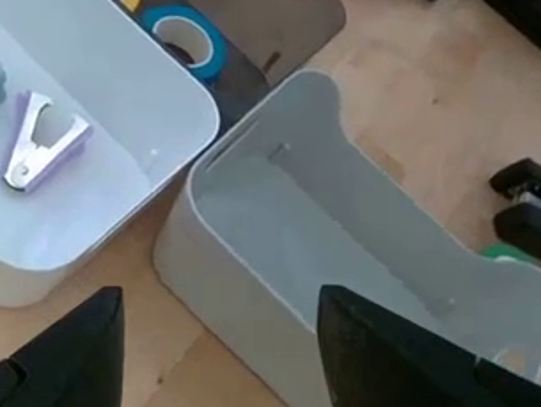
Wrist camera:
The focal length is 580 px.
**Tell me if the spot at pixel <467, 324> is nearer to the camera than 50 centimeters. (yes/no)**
Yes

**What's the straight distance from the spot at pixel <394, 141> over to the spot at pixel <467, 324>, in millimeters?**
157 millimeters

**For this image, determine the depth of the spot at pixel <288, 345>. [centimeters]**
27.9 centimeters

